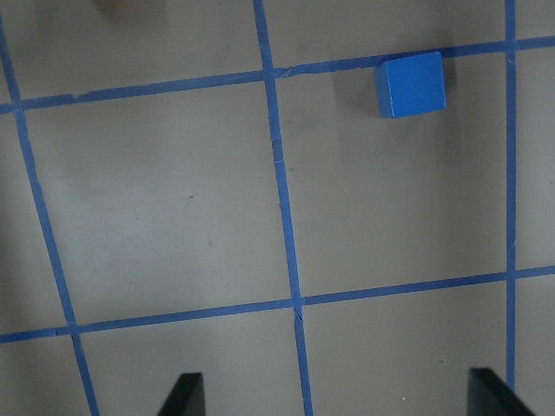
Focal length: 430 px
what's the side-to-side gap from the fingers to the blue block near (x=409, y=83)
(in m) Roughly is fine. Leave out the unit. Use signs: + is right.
0.08

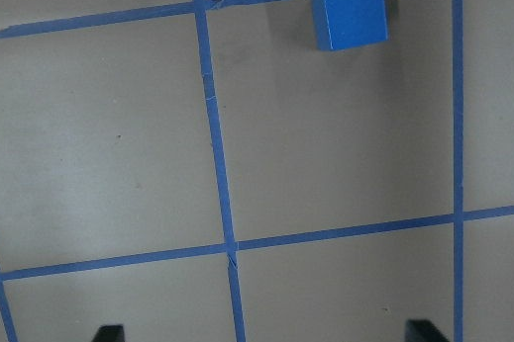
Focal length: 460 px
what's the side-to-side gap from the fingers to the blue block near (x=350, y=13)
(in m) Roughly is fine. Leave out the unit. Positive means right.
0.09

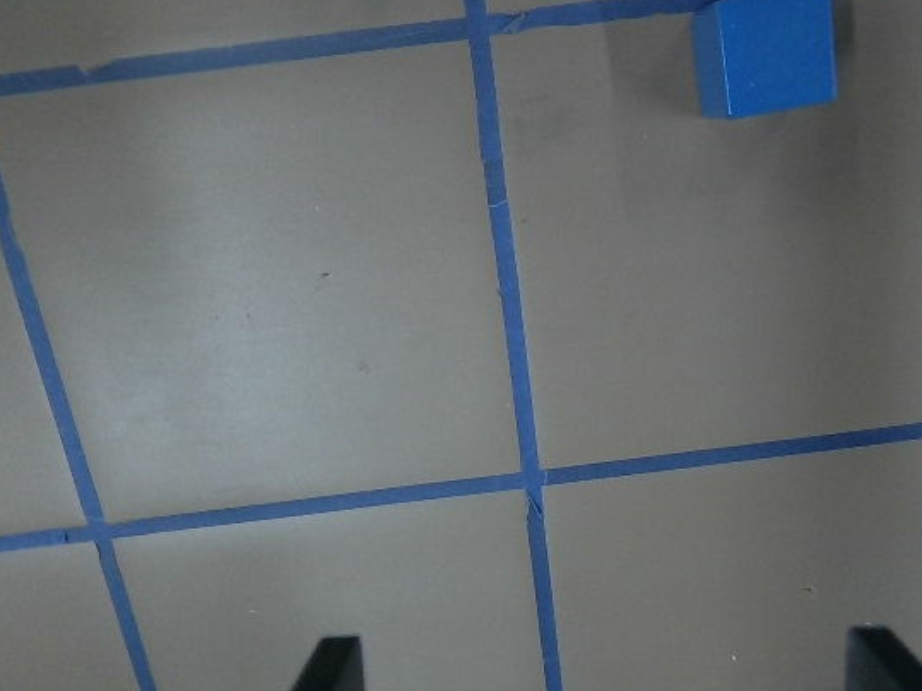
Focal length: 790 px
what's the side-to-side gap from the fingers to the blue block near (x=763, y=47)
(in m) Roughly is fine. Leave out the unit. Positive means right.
0.08

